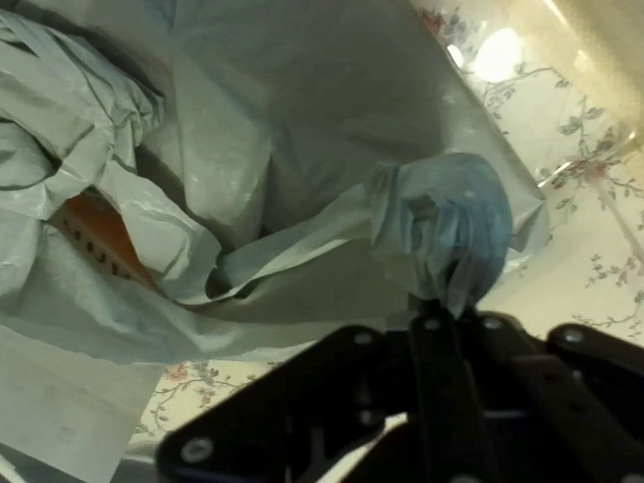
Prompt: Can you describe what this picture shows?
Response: A black gripper holds a bunched part of a pale grey plastic bag, with something orange showing through an opening, above a cream floral-patterned surface.

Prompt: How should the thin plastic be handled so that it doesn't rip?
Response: Grip it gently and lift slowly.

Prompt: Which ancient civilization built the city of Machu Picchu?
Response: Machu Picchu was built by the Inca civilization.

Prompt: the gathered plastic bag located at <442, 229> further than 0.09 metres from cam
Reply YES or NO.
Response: YES

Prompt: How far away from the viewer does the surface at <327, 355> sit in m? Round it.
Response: about 0.11 metres

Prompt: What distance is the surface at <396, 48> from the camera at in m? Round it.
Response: about 0.24 metres

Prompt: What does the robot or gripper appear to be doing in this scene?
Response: It seems to be gripping a bunched-up part of a plastic bag, perhaps to lift or move it.

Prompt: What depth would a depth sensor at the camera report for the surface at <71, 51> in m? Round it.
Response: about 0.22 metres

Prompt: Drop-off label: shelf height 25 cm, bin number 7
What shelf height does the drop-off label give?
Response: The label gives a shelf height of 25 cm.

